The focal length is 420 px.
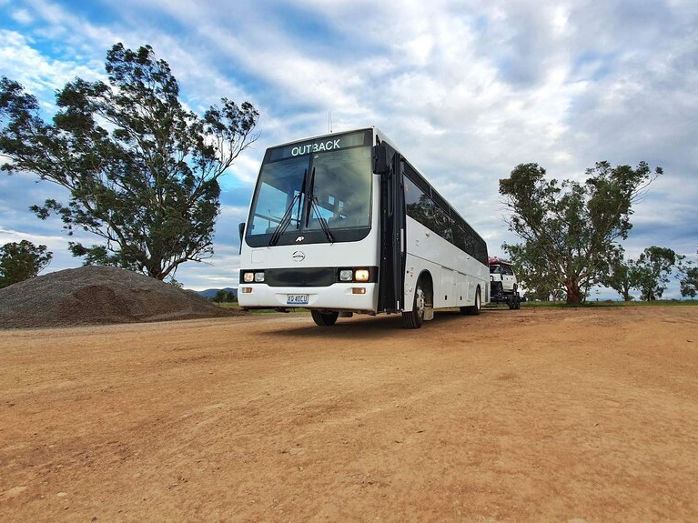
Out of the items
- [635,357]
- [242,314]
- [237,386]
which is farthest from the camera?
[242,314]

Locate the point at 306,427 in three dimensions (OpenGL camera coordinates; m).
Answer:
(-0.27, -1.05, -2.63)

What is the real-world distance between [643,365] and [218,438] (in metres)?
4.87

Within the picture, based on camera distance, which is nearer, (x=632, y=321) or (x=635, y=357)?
(x=635, y=357)

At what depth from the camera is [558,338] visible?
7247 mm

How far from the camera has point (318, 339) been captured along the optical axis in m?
7.40

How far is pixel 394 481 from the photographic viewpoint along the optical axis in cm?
192

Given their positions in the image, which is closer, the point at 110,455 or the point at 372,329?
the point at 110,455

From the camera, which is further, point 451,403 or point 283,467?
point 451,403

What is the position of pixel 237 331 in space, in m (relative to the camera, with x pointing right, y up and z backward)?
(-2.40, -1.51, -8.95)

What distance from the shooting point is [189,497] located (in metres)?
1.80

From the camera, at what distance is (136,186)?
25.6 metres

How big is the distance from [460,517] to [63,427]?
8.24 feet

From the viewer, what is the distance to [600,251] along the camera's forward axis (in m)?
23.3

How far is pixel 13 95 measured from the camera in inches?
934

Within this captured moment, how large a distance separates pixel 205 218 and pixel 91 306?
14.0 meters

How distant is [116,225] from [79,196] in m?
2.51

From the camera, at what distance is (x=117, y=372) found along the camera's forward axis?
14.5ft

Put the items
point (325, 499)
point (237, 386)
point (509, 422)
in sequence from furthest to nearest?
1. point (237, 386)
2. point (509, 422)
3. point (325, 499)

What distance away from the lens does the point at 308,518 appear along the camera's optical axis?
5.37 ft

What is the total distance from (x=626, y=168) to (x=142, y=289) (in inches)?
971

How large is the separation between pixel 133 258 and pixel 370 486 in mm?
26971

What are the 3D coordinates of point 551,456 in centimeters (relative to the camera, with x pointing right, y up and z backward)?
(104, -100, -219)
